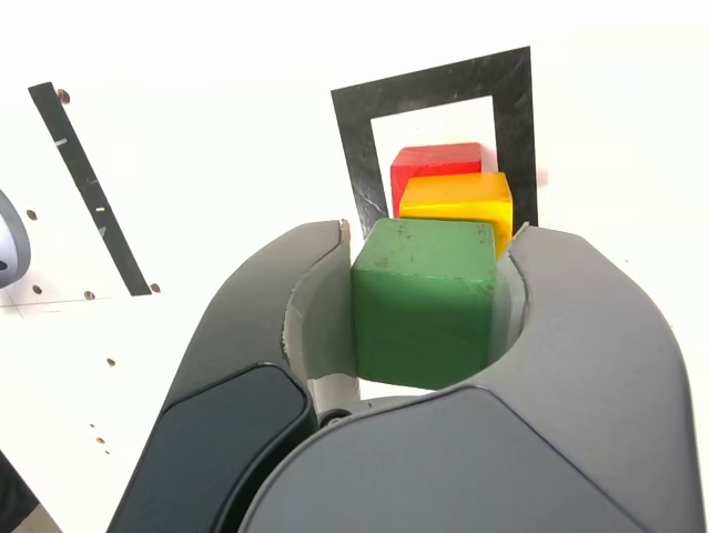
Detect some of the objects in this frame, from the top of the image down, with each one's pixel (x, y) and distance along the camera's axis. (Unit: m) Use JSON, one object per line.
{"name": "red cube", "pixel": [462, 158], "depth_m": 0.195}
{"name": "yellow cube", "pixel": [486, 197], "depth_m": 0.157}

